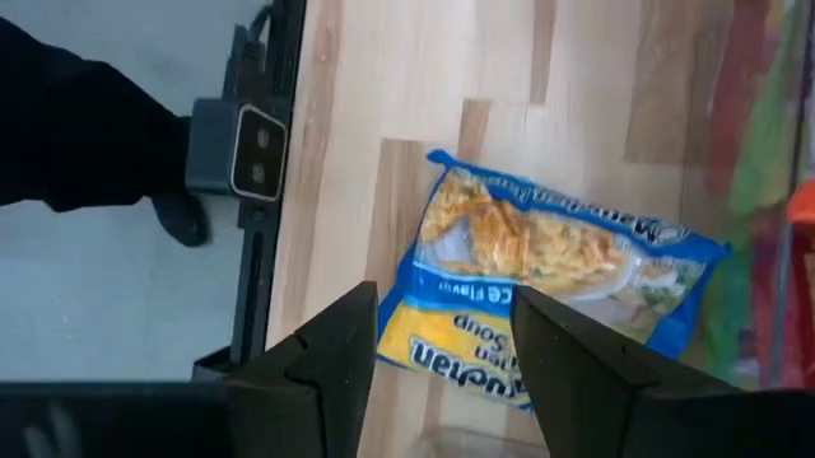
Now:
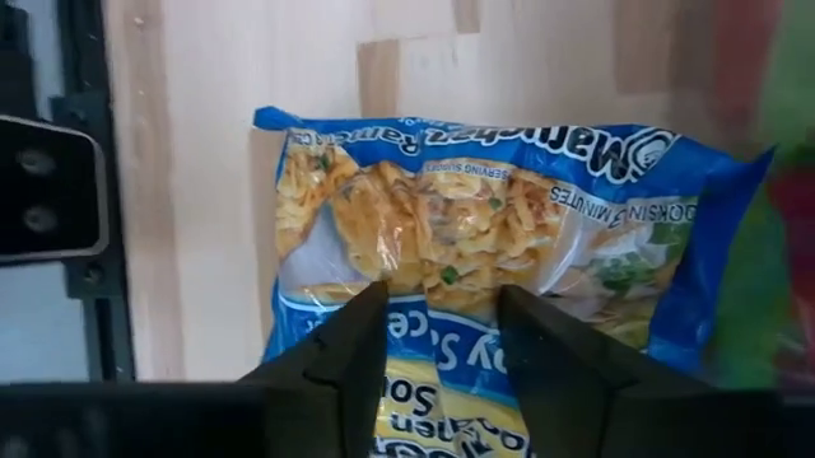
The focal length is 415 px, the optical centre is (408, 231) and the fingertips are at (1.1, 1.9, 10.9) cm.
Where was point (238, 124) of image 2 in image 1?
[376, 135]
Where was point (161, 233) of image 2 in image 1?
[308, 195]
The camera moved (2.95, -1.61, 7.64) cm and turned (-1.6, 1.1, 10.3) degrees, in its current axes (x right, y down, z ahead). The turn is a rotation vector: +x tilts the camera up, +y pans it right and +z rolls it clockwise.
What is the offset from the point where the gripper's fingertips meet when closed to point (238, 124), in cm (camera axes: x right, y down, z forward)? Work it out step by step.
Match in image 1: (376, 135)
Lens distortion: small
Without the rotation = (376, 135) rotated by (1.6, -1.1, -10.3) degrees = (350, 131)
Shift in x = 350 - 238 = 112 px
Pixels from centre = 350 - 408 = -58 px
Depth = (focal length * move right - pixels from centre * move ahead) / shift = (415 * 2.95 - (-58) * 7.64) / 112 = (1224.25 - (-443.12)) / 112 = 1667.37 / 112 = 14.9 cm
Right of the camera = (x - centre x) * depth / focal length = (238 - 408) * 14.9 / 415 = -6.1 cm
Down from the camera = (y - centre y) * depth / focal length = (124 - 231) * 14.9 / 415 = -3.8 cm
Offset = (right, down, depth) - fingertips = (-6.1, -3.8, 14.9) - (1.1, 1.9, 10.9) = (-7.2, -5.7, 4.0) cm
Between the fingers? no
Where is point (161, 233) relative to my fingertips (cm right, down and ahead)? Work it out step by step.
Match in image 1: (308, 195)
Lens distortion: small
Without the rotation = (308, 195) rotated by (1.6, -1.1, -10.3) degrees = (293, 202)
Shift in x = 293 - 161 = 132 px
Pixels from centre = 293 - 408 = -115 px
Depth = (focal length * move right - pixels from centre * move ahead) / shift = (415 * 2.95 - (-115) * 7.64) / 132 = (1224.25 - (-878.6)) / 132 = 2102.85 / 132 = 15.9 cm
Right of the camera = (x - centre x) * depth / focal length = (161 - 408) * 15.9 / 415 = -9.5 cm
Down from the camera = (y - centre y) * depth / focal length = (233 - 231) * 15.9 / 415 = 0.1 cm
Offset = (right, down, depth) - fingertips = (-9.5, 0.1, 15.9) - (1.1, 1.9, 10.9) = (-10.6, -1.8, 5.0) cm
Between the fingers? no
